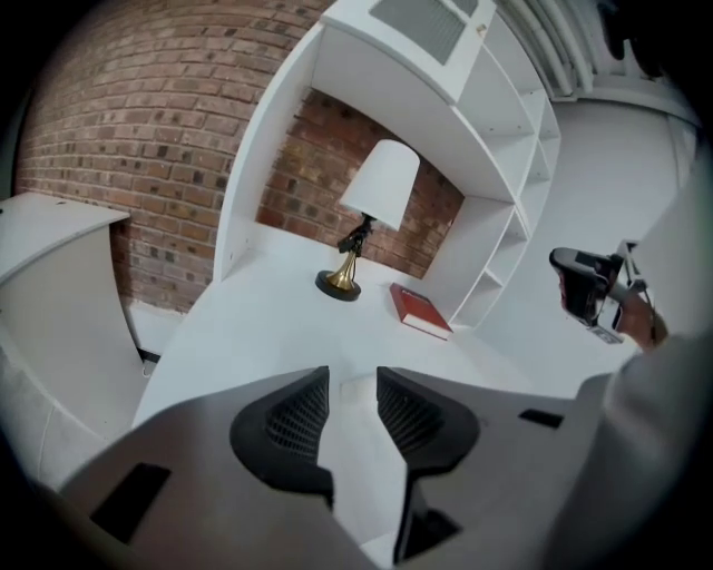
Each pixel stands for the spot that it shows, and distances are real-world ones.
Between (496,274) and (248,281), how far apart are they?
958mm

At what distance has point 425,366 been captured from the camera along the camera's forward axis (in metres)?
0.32

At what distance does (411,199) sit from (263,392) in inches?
28.95

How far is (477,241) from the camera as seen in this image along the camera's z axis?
53.5cm

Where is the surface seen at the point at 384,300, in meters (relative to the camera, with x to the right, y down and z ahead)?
(0.096, 0.054, 0.548)

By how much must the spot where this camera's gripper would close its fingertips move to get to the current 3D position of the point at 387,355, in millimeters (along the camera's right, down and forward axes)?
(52, 85, 195)

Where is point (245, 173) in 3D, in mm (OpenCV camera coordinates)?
(-182, -184, 220)

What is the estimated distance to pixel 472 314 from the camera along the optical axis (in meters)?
0.72

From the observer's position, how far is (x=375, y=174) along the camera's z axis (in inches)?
12.21

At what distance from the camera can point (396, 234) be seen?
68.1cm

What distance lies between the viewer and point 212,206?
420 mm

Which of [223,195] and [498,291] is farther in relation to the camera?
[498,291]

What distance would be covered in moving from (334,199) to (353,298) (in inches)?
13.89

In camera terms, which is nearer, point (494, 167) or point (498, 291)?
point (494, 167)

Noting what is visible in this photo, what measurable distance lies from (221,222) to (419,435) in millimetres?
347

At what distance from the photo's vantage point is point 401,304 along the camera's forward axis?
504mm

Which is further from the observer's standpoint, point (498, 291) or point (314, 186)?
point (498, 291)

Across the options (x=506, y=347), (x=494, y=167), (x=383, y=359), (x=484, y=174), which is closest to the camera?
(x=383, y=359)

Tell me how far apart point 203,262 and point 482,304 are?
1195 millimetres

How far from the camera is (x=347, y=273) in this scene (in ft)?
1.46

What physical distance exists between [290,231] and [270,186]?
6.36 inches

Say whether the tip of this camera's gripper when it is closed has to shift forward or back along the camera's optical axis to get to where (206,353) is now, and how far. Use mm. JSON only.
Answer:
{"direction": "forward", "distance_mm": 45}

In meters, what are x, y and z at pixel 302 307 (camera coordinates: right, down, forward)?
(-0.107, 0.049, 0.327)

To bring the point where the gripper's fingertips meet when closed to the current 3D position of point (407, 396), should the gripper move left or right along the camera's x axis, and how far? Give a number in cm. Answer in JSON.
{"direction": "right", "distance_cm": 2.0}

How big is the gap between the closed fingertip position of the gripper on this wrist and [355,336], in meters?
0.21

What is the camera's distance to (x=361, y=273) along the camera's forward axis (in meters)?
0.62

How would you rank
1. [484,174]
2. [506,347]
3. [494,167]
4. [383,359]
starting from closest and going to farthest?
[383,359], [494,167], [484,174], [506,347]
